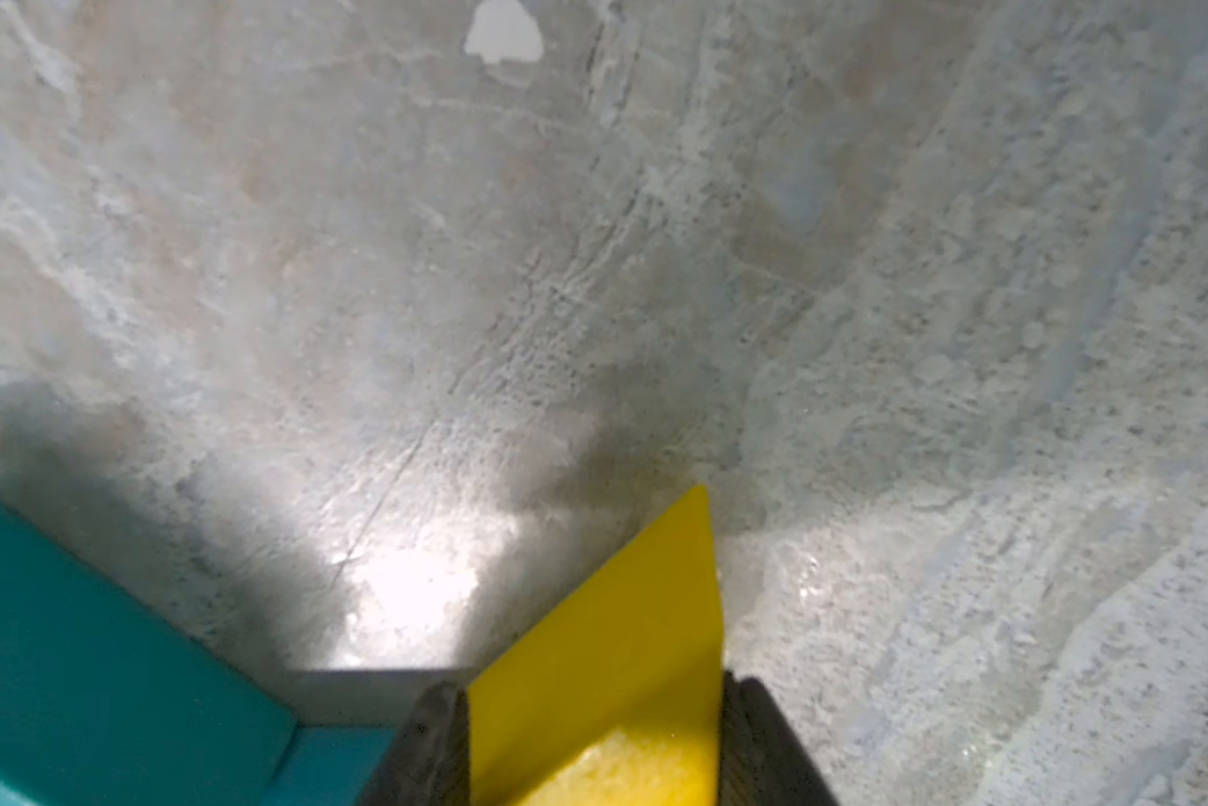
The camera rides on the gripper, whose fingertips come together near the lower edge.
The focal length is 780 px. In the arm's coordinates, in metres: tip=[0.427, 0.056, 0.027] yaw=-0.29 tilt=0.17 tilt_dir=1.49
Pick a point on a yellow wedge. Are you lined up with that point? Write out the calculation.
Yellow wedge: pixel (602, 738)
Going straight down, the gripper lands at: (579, 787)
Error right in the picture ≈ 0.002 m
Error up in the picture ≈ 0.013 m
Picture right, in the arm's axes = (cos(yaw), sin(yaw)) = (cos(-0.29), sin(-0.29)) = (0.958, -0.286)
Picture up, in the arm's axes = (-sin(yaw), cos(yaw)) = (0.286, 0.958)
Move = error right × picture right + error up × picture up = 0.002 × (0.958, -0.286) + 0.013 × (0.286, 0.958) = (0.006, 0.012) m
New position = tip + move = (0.427, 0.056) + (0.006, 0.012) = (0.433, 0.068) m
Length of the move = √(0.006² + 0.012²) = 0.013 m
Lined up (within 0.02 m)? 0.013 < 0.02, so yes
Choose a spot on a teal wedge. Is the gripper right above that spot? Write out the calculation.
Teal wedge: pixel (21, 665)
Going straight down, the gripper lands at: (579, 787)
Error right in the picture ≈ -0.069 m
Error up in the picture ≈ 0.012 m
Picture right, in the arm's axes = (cos(yaw), sin(yaw)) = (cos(-0.29), sin(-0.29)) = (0.958, -0.286)
Picture up, in the arm's axes = (-sin(yaw), cos(yaw)) = (0.286, 0.958)
Move = error right × picture right + error up × picture up = -0.069 × (0.958, -0.286) + 0.012 × (0.286, 0.958) = (-0.063, 0.031) m
New position = tip + move = (0.427, 0.056) + (-0.063, 0.031) = (0.364, 0.087) m
Length of the move = √((-0.063)² + 0.031²) = 0.070 m
Lined up (within 0.02 m)? 0.070 ≥ 0.02, so no
